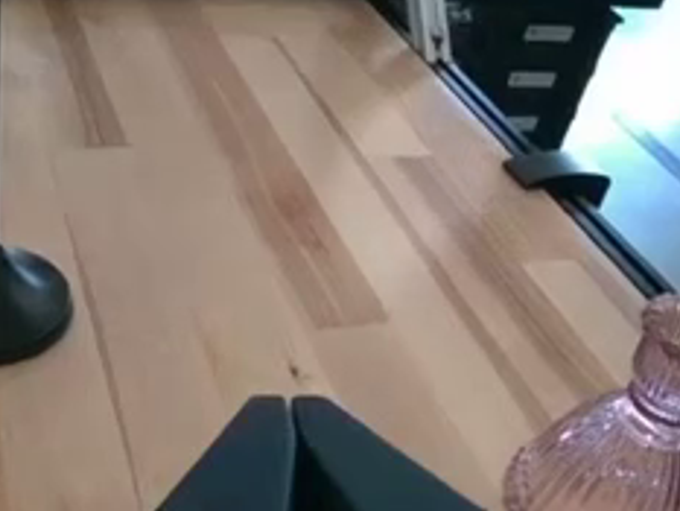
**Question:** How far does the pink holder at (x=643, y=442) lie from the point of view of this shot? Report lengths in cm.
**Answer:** About 35.2 centimeters.

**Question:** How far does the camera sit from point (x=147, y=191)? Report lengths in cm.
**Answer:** About 50.4 centimeters.

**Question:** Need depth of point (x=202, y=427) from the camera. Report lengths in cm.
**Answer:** About 37.7 centimeters.

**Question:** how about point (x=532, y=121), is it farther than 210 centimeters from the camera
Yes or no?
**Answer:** No.

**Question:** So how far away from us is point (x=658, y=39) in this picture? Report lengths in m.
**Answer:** About 3.275 meters.

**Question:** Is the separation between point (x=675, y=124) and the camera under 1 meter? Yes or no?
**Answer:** No.

